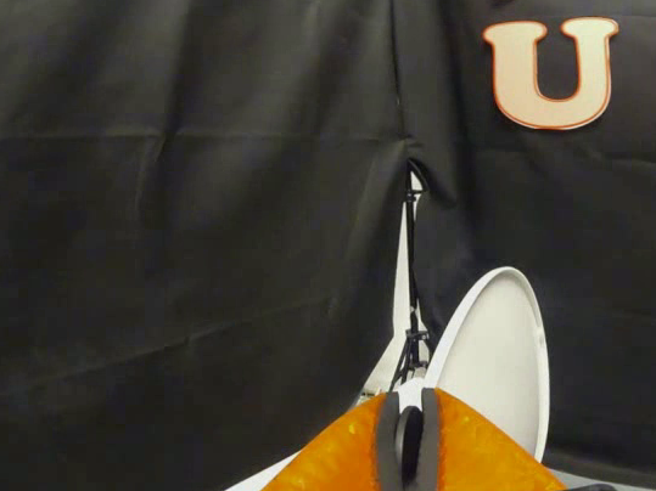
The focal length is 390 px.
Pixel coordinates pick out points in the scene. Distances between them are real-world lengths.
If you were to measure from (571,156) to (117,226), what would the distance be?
39.11 inches

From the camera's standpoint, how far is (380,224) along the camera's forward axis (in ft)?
3.563

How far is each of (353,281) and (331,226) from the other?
0.629 ft

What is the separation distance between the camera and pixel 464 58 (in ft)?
3.083

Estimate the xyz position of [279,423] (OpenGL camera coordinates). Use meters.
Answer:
(-0.151, -0.534, -0.930)

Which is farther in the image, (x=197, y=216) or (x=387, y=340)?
(x=387, y=340)

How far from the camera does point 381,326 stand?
3.830ft

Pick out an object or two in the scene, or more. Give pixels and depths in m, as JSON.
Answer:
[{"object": "black cloth wall", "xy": [129, 209], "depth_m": 0.631}]

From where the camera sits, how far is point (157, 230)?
675 millimetres

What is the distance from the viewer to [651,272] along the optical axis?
689mm

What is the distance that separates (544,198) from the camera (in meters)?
0.876

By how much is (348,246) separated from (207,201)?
1.366ft

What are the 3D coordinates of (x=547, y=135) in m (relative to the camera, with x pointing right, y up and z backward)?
(0.532, 0.314, -0.824)

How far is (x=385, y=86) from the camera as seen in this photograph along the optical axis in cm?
100.7

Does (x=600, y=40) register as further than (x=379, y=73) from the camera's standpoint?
No

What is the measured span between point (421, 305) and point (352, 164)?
0.633m

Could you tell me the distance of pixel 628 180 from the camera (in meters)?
0.691

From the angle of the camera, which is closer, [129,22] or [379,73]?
[129,22]
